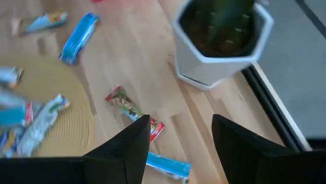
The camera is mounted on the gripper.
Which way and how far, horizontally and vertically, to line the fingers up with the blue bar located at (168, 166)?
left: 0.6cm, down: 16.8cm
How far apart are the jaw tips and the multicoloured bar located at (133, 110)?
22.8cm
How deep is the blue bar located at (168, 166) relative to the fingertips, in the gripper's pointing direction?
12.9cm
